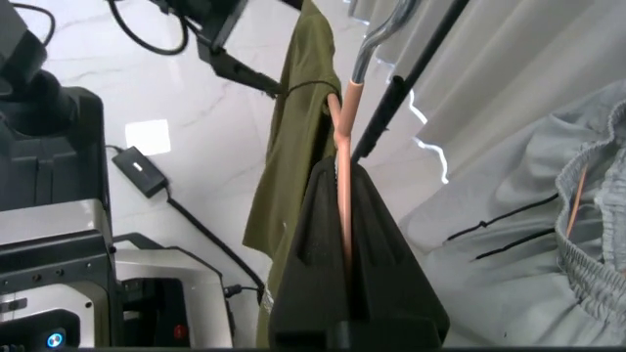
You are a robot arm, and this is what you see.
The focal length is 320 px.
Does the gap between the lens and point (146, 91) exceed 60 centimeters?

Yes

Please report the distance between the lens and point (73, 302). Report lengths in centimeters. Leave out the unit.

40.5

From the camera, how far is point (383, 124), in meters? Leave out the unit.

0.763

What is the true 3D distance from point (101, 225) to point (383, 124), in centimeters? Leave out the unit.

60.1

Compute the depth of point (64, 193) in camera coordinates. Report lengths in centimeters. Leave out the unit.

45.3

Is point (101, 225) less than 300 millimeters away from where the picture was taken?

No

